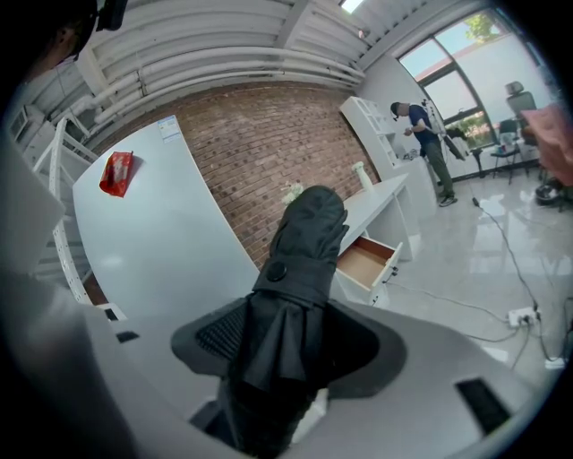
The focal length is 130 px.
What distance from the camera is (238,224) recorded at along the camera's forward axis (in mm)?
979

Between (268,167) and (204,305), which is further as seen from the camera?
(268,167)

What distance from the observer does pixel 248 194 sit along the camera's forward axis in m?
1.021

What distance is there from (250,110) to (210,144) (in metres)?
0.568

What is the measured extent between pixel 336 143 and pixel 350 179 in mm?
491

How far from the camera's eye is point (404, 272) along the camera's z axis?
0.960 meters

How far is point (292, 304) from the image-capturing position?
82 millimetres

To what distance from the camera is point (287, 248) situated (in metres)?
0.103

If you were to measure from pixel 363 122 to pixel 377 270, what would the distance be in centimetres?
194.6

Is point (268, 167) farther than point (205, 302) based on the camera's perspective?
Yes

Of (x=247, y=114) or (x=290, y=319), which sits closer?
(x=290, y=319)

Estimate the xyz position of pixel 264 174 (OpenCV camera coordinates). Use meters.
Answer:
(-0.197, -0.476, 1.082)

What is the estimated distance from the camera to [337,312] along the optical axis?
0.074 metres

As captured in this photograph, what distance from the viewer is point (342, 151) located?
1497 mm

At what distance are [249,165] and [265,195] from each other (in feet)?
0.959

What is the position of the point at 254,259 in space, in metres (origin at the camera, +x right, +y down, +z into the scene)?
(-0.254, 0.218, 1.007)

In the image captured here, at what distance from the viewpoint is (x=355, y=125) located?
60.11 inches

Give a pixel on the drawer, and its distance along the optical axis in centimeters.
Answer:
(364, 261), 72.3 centimeters
